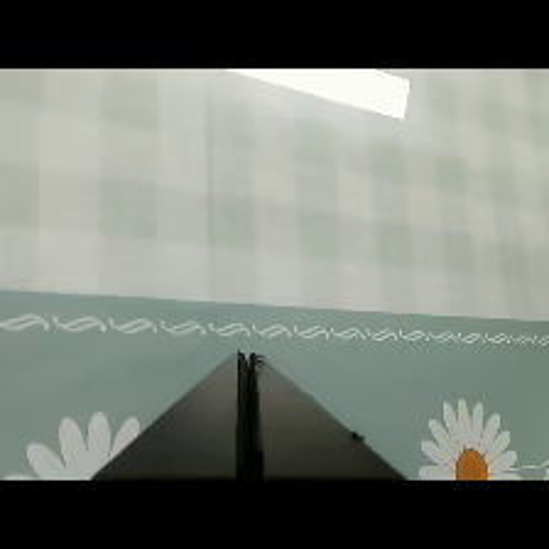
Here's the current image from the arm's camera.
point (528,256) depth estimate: 23.3 inches
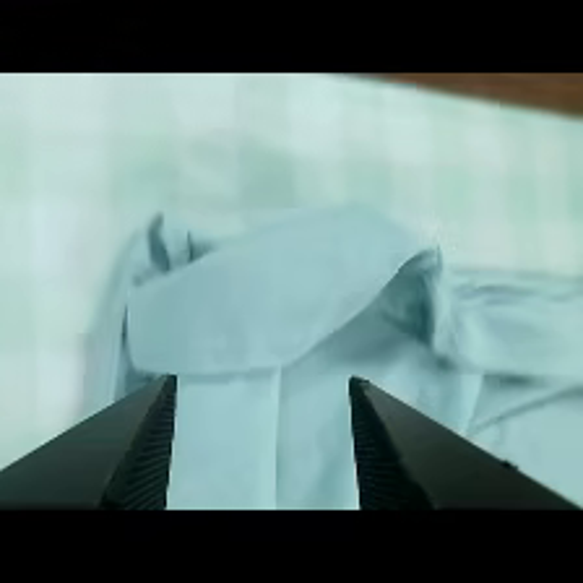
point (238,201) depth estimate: 14.0 inches
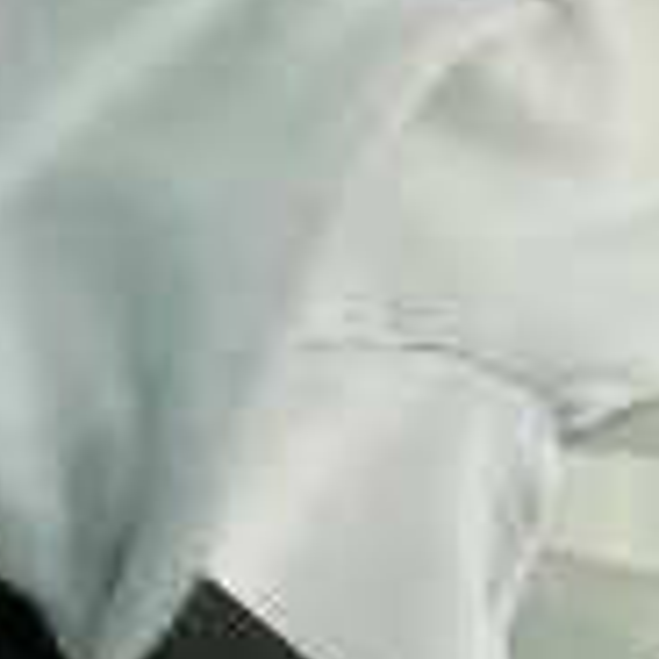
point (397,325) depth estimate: 10.8 inches
